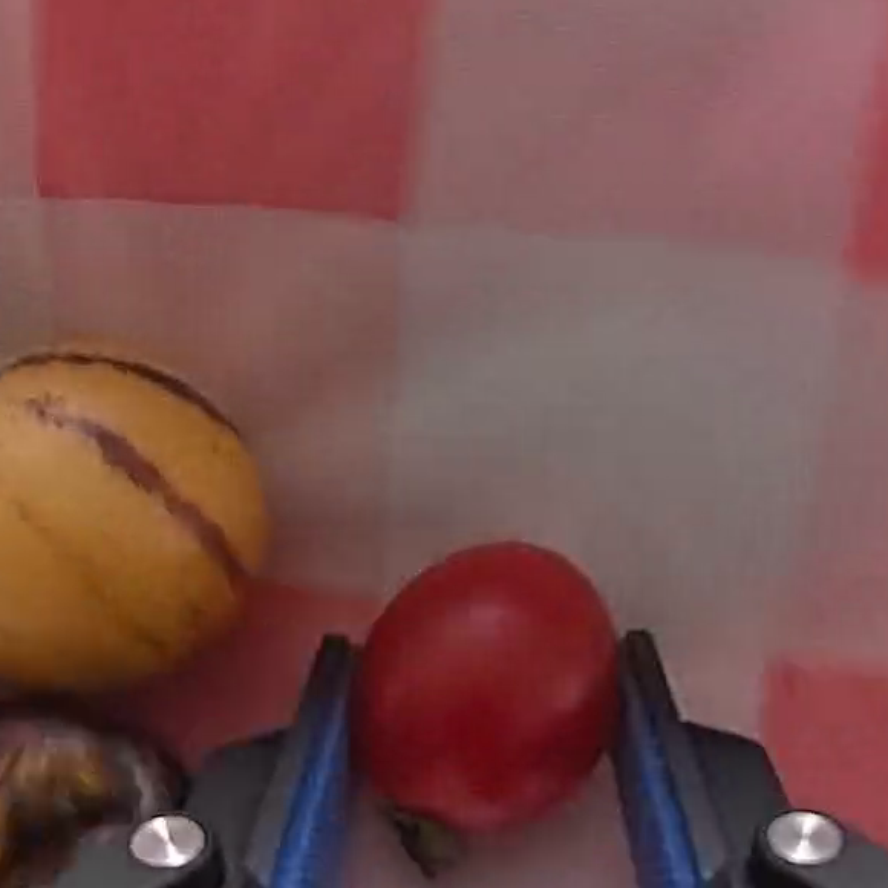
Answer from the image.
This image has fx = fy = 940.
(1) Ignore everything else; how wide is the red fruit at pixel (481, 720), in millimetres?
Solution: Roughly 29 millimetres.
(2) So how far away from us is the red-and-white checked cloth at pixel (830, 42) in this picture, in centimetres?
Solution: Roughly 9.6 centimetres.
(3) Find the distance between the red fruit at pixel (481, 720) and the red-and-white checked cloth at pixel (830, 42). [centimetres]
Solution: Roughly 8.5 centimetres.
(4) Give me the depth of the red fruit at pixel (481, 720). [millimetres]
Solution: Roughly 98 millimetres.
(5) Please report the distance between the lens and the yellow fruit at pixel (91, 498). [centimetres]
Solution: Roughly 9.4 centimetres.
